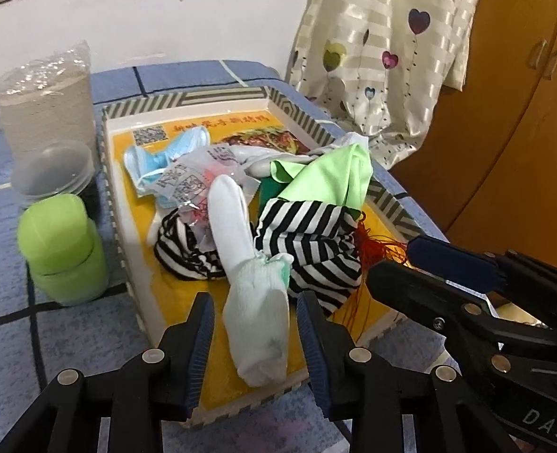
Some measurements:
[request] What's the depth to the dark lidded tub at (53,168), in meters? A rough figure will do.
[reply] about 0.16 meters
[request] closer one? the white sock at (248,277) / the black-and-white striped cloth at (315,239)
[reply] the white sock
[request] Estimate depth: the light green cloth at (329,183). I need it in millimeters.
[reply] about 212 millimeters
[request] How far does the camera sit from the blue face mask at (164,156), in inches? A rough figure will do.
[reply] about 8 inches
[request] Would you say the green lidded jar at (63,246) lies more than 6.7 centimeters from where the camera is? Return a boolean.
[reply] true
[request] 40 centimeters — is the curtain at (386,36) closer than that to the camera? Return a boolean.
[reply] false
